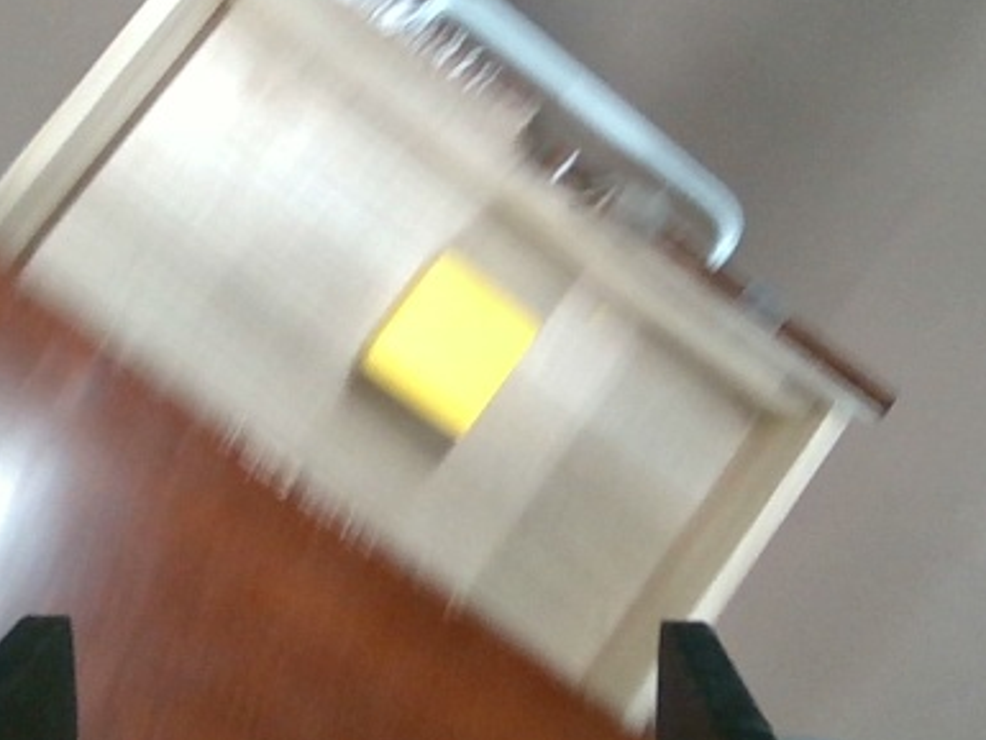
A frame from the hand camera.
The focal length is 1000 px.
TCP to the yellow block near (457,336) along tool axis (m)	0.340
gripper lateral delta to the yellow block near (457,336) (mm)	right by 24
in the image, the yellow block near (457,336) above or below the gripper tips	above
